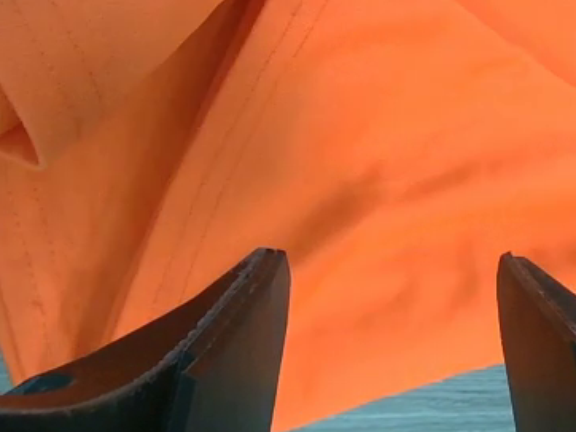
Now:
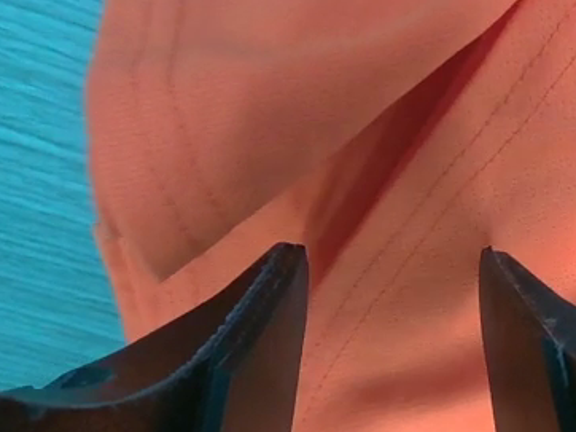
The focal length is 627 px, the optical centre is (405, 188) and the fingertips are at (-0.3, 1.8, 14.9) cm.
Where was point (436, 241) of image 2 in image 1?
[261, 124]
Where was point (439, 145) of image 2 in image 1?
[258, 42]
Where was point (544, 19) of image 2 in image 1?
out of view
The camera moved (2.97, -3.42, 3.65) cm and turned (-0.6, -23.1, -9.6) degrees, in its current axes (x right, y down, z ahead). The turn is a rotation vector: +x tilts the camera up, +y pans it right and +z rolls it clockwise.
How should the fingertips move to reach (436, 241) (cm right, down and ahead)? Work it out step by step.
In image 1: (261, 124)
Lens distortion: small
With the camera's turn undone = (261, 124) rotated by (0.6, 23.1, 9.6) degrees = (530, 116)
Disparity in y = 116 - 241 = -125 px
Pixels from centre = 116 - 188 = -72 px
Depth = (focal length × move down - pixels from centre × move ahead) / disparity = (627 × (-3.42) - (-72) × 3.65) / (-125) = (-2144.34 - (-262.8)) / (-125) = -1881.54 / (-125) = 15.1 cm
Right of the camera = (x - centre x) × depth / focal length = (436 - 405) × 15.1 / 627 = 0.7 cm
Down from the camera = (y - centre y) × depth / focal length = (241 - 188) × 15.1 / 627 = 1.3 cm
From the fingertips = (right, down, depth) - fingertips = (0.7, 1.3, 15.1) - (-0.3, 1.8, 14.9) = (1.0, -0.5, 0.2) cm
Would the fingertips close on that exact spot? yes
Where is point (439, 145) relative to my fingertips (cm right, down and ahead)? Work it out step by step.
In image 1: (258, 42)
Lens distortion: small
With the camera's turn undone = (258, 42) rotated by (0.6, 23.1, 9.6) degrees = (540, 35)
Disparity in y = 35 - 145 = -110 px
Pixels from centre = 35 - 188 = -153 px
Depth = (focal length × move down - pixels from centre × move ahead) / disparity = (627 × (-3.42) - (-153) × 3.65) / (-110) = (-2144.34 - (-558.45)) / (-110) = -1585.89 / (-110) = 14.4 cm
Right of the camera = (x - centre x) × depth / focal length = (439 - 405) × 14.4 / 627 = 0.8 cm
Down from the camera = (y - centre y) × depth / focal length = (145 - 188) × 14.4 / 627 = -1.0 cm
From the fingertips = (right, down, depth) - fingertips = (0.8, -1.0, 14.4) - (-0.3, 1.8, 14.9) = (1.1, -2.8, -0.5) cm
Would the fingertips close on that exact spot? no
